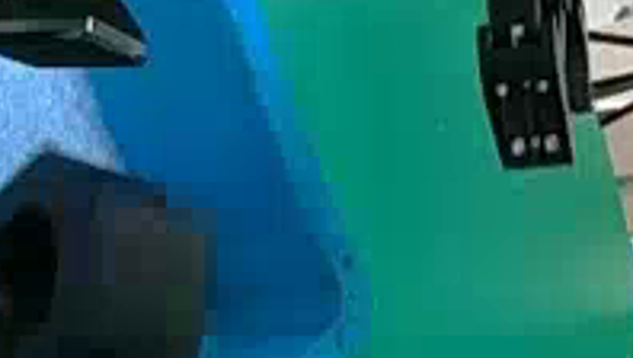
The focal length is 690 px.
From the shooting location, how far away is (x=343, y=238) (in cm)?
31.9

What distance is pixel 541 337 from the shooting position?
2.338 ft

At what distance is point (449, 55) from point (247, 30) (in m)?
0.400

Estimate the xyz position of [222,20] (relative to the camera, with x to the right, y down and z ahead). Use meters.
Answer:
(-0.036, -0.064, 0.293)

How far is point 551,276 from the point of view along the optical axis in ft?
2.499

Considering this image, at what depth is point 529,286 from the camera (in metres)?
0.707

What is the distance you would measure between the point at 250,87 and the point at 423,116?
1.075ft

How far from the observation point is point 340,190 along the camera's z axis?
49.0cm

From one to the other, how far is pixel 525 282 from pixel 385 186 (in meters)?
0.258

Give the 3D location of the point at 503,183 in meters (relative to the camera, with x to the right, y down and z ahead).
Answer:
(0.197, 0.005, 0.708)

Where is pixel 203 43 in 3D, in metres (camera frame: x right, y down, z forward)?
(-0.045, -0.056, 0.302)

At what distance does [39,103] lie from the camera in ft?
1.067

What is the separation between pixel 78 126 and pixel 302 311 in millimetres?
132

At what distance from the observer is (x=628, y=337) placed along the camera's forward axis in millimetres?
932

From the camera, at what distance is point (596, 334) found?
838 mm

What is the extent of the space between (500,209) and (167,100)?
0.451 metres

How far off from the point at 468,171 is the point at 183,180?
37.7 cm

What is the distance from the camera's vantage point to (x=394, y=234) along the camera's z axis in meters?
0.535
